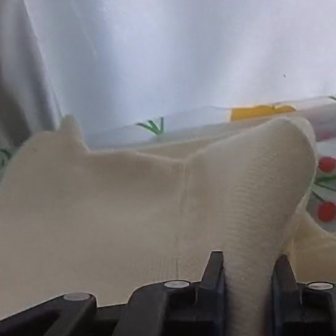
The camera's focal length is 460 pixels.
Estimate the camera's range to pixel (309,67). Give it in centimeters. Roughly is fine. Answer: Roughly 37 cm
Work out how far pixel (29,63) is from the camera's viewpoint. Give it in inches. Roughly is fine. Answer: Roughly 15 in
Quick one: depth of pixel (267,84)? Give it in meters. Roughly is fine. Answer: Roughly 0.39 m
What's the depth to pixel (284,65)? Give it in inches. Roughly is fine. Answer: Roughly 15 in
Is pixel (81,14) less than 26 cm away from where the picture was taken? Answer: No
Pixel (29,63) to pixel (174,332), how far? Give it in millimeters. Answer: Roughly 349 mm
